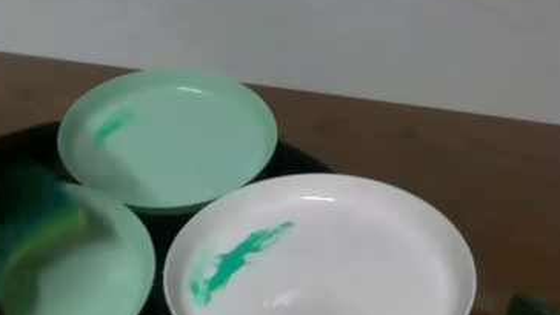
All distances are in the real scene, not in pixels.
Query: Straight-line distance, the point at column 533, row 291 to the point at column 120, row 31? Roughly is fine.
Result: Measured point to point, the point at column 533, row 291 and the point at column 120, row 31 are 51 centimeters apart.
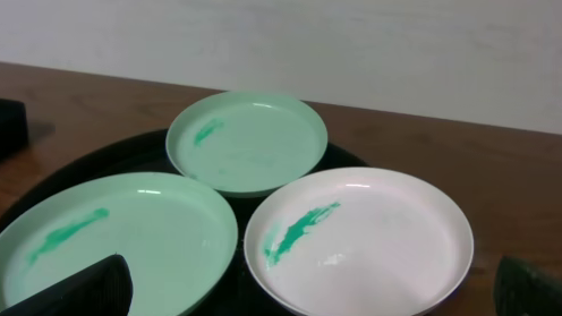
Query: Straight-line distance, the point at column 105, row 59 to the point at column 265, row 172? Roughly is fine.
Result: Measured point to point, the point at column 105, row 59 and the point at column 265, row 172 are 42 centimeters apart.
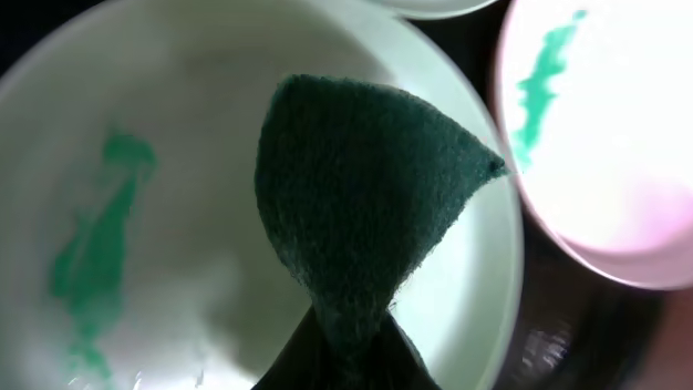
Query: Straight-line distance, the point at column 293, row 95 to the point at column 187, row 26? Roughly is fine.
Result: Measured point to point, the point at column 293, row 95 and the point at column 187, row 26 are 5 centimeters apart.
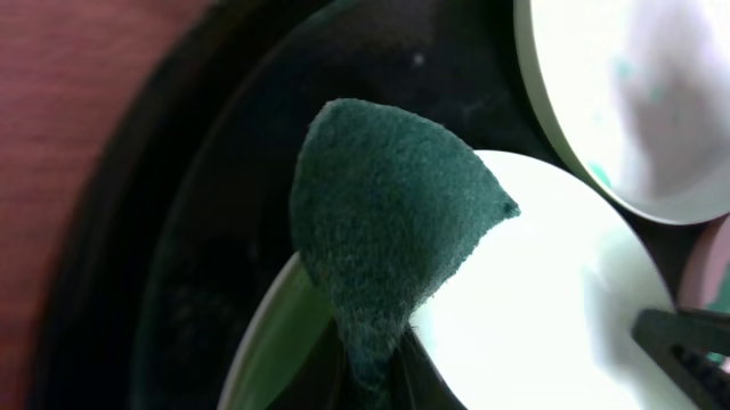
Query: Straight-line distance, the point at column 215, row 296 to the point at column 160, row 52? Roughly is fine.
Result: Measured point to point, the point at column 215, row 296 and the point at column 160, row 52 are 8 centimeters apart.
